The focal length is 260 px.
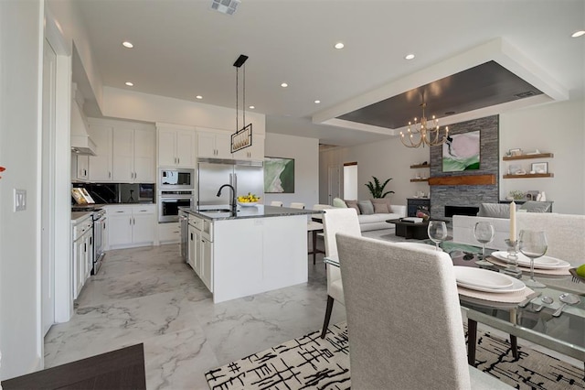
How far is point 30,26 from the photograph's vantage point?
1.33 meters

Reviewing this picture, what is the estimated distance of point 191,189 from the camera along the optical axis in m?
5.39

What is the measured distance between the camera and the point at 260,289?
9.25 ft

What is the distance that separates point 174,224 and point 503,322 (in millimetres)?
5359

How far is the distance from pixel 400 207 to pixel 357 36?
4743mm

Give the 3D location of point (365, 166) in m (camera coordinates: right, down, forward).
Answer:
(2.63, -1.04, 9.45)

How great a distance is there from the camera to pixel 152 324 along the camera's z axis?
2158 mm

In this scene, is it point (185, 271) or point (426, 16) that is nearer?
point (426, 16)

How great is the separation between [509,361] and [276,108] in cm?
531

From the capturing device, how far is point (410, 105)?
5.53 metres

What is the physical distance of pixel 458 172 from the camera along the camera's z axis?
667cm

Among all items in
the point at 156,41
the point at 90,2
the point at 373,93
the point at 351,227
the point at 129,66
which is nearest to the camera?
the point at 351,227

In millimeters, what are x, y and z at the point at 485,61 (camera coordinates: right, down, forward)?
(2484, -1709, 3350)

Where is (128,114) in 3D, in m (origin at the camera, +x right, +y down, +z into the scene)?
(-3.00, -1.46, 4.77)

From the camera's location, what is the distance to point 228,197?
5.77m

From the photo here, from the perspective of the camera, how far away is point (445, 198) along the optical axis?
272 inches

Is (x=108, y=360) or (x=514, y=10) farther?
(x=514, y=10)

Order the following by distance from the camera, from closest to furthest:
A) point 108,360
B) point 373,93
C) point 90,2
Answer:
1. point 108,360
2. point 90,2
3. point 373,93

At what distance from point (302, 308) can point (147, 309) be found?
1.43m

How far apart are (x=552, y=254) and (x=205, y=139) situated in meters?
5.38

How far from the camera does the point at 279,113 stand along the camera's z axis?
19.8ft

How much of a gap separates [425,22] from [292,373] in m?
3.53

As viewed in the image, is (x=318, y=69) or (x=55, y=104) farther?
(x=318, y=69)
